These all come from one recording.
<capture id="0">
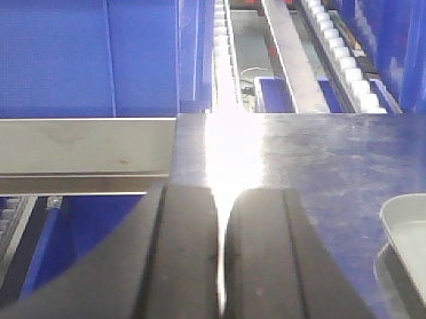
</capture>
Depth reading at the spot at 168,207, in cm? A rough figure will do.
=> 11
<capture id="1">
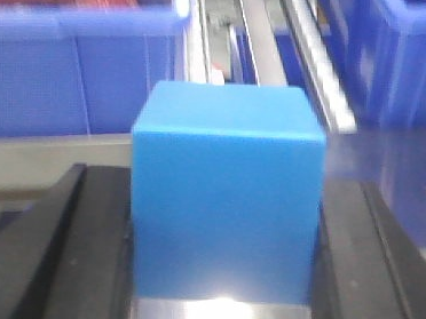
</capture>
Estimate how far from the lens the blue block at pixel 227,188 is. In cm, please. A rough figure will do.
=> 10
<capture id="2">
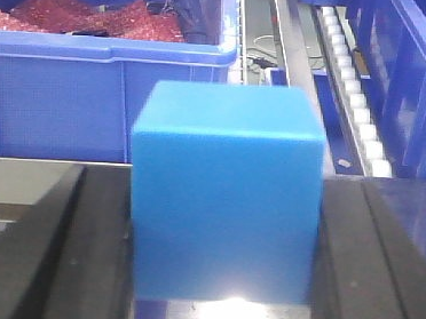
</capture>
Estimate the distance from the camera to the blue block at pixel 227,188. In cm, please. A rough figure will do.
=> 10
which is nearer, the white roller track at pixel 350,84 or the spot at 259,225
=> spot at 259,225
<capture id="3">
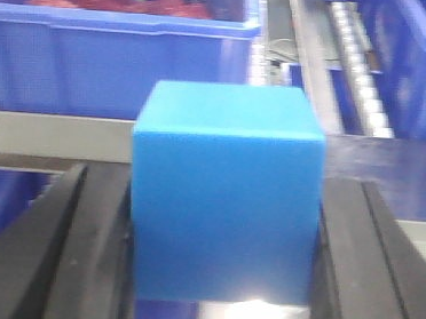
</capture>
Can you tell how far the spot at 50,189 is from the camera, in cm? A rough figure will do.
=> 11
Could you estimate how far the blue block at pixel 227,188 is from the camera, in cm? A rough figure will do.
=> 10
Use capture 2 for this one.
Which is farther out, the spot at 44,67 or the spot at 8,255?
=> spot at 44,67
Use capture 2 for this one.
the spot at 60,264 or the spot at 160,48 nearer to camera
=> spot at 60,264
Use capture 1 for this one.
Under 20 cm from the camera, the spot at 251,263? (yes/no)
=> yes
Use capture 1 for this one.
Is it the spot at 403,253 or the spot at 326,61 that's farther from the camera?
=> spot at 326,61
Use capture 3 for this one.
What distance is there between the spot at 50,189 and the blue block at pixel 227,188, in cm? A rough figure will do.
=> 3
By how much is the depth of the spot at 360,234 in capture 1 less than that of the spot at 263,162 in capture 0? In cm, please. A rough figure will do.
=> 37
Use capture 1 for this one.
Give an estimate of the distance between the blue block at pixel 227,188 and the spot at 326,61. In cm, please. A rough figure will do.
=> 68
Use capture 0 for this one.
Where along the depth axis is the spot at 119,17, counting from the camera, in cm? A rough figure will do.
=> 52
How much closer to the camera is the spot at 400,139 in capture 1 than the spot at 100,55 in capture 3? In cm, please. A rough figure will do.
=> 10
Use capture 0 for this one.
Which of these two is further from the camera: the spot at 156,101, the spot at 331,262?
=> spot at 156,101
